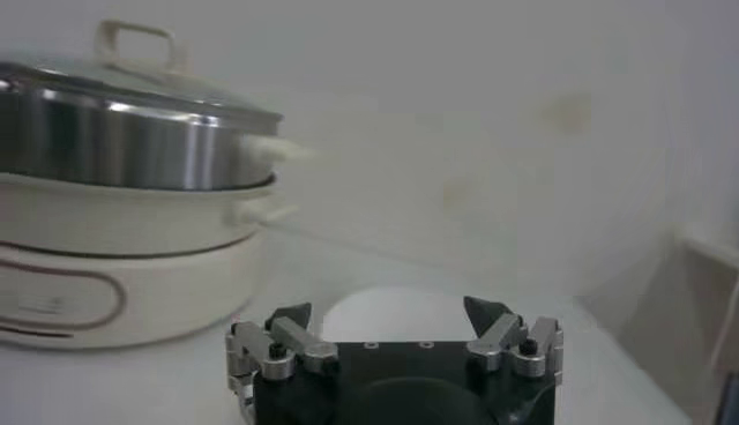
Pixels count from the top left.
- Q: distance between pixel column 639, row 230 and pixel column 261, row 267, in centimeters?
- 63.8 centimeters.
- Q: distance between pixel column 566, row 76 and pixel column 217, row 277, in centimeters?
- 60.6 centimeters.
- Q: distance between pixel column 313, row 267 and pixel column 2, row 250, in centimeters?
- 36.7 centimeters.
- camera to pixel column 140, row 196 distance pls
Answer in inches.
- 11.4 inches.
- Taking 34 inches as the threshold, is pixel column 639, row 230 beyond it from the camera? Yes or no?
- No.
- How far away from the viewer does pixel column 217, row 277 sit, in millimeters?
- 365 millimeters.
